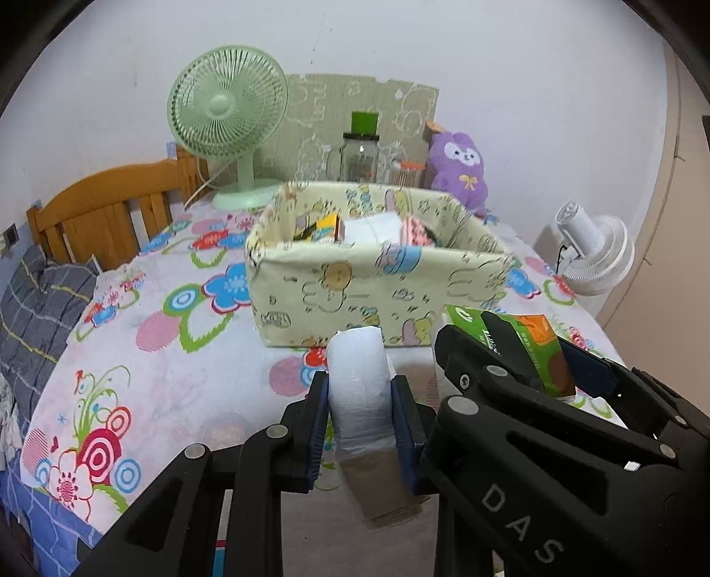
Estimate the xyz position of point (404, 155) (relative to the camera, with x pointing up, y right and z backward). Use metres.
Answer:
(0.331, 0.121, -0.616)

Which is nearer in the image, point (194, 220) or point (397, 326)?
point (397, 326)

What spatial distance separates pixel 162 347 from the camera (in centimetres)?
20.7

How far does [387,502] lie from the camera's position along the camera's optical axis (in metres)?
0.08

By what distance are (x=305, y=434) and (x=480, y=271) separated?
6.37 inches

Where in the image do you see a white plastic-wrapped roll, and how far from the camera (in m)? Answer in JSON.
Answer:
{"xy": [362, 391], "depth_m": 0.105}

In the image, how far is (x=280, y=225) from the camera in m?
0.24

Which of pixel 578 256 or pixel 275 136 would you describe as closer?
pixel 275 136

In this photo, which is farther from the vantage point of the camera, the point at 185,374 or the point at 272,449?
the point at 185,374

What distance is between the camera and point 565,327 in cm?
26.9

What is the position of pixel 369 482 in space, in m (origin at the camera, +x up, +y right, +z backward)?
(-0.074, 0.005, -0.086)

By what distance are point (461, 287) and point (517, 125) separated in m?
0.68

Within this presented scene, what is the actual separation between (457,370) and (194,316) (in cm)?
25.4

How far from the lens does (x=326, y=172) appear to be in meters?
0.63

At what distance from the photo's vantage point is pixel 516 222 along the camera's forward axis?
2.391 ft

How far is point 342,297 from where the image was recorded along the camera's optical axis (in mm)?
189

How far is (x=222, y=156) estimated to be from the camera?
1.326 feet

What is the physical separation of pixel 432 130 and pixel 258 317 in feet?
1.95
